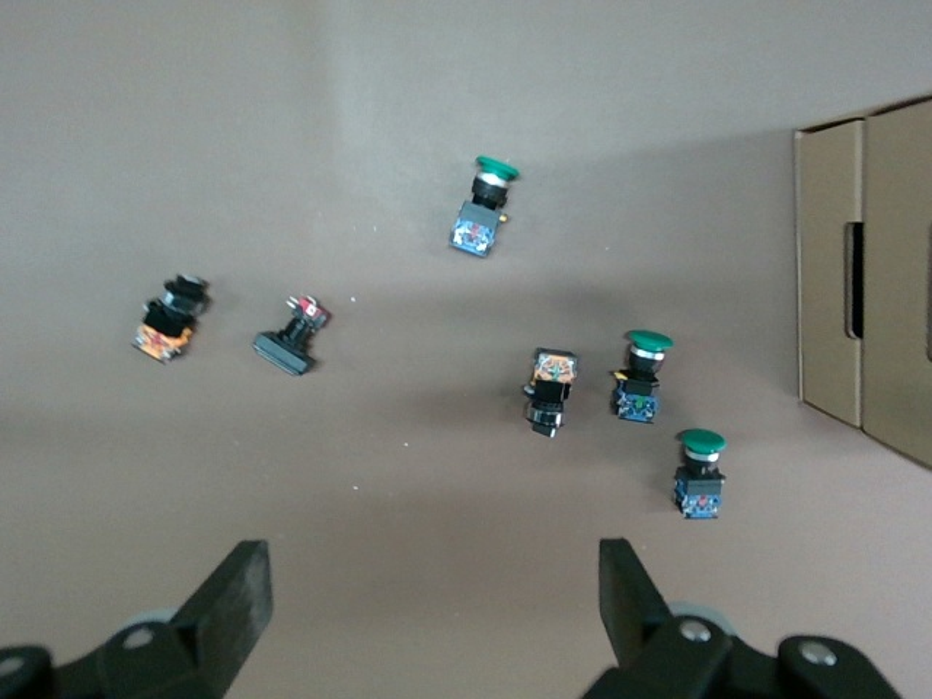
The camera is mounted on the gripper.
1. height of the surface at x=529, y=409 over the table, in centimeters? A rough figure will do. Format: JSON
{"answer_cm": 2}
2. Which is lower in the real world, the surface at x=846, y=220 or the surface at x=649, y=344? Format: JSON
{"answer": "surface at x=649, y=344"}
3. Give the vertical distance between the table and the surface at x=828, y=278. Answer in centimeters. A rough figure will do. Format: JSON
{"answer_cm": 5}
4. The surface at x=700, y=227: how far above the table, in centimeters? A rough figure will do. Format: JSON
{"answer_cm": 0}
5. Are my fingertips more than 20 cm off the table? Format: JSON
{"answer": true}
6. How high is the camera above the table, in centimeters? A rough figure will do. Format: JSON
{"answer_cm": 50}
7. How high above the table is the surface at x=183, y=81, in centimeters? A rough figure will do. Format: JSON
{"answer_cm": 0}
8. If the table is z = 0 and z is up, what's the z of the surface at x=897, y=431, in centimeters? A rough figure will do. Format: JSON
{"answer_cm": 13}
